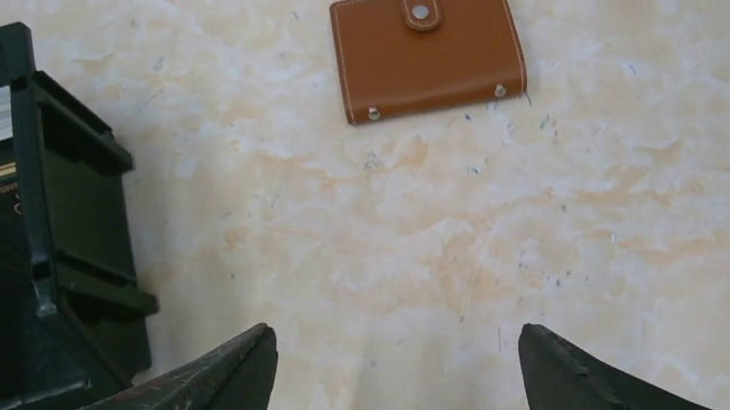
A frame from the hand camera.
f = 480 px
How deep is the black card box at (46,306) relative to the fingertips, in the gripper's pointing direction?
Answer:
24 millimeters
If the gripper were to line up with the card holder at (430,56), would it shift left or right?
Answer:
right
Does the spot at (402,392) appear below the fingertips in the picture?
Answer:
yes
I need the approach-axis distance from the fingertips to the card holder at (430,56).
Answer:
186 millimeters
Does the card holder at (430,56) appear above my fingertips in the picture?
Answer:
yes
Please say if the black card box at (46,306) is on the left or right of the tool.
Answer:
left
